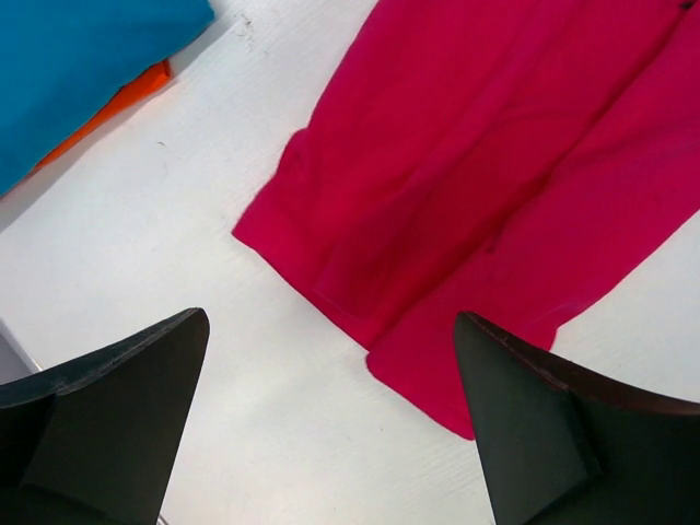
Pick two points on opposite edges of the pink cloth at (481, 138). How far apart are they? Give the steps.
Real size ~ 21.4 cm
Edge pixels: (366, 24), (621, 278)
Size in the image = sqrt((621 - 366)**2 + (278 - 24)**2) = 360 px
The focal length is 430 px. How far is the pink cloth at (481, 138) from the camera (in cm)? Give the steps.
Depth = focal length * real size / size in the image = 430 * 21.4 / 360 = 25.6 cm
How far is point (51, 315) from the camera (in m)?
0.324
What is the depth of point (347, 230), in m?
0.274
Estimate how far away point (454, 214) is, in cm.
26.4
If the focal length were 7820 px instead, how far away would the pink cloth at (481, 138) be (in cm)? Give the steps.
Depth = focal length * real size / size in the image = 7820 * 21.4 / 360 = 464.9 cm
